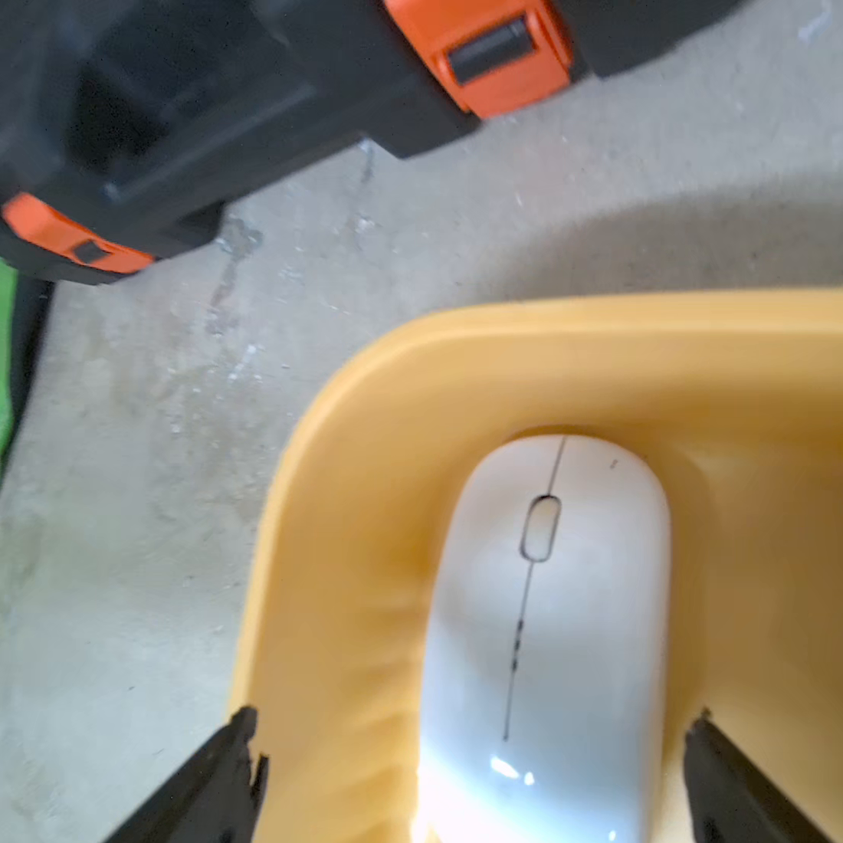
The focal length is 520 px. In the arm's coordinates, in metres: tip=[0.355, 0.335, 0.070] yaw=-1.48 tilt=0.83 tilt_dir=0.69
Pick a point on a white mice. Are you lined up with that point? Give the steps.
White mice: pixel (549, 618)
Spot straight below the gripper: (518, 721)
Offset right in the picture: about 0.007 m
Offset up in the picture: about 0.020 m
Picture right, in the arm's axes = (cos(yaw), sin(yaw)) = (cos(-1.48), sin(-1.48)) = (0.091, -0.996)
Picture up, in the arm's axes = (-sin(yaw), cos(yaw)) = (0.996, 0.091)
Move = offset right * picture right + offset up * picture up = 0.007 * (0.091, -0.996) + 0.020 * (0.996, 0.091) = (0.021, -0.005) m
Goal = tip + move = (0.355, 0.335) + (0.021, -0.005) = (0.376, 0.330) m
Length of the move = sqrt(0.021^2 + (-0.005)^2) = 0.022 m
Lined up (within 0.02 m)? 0.022 >= 0.02, so no
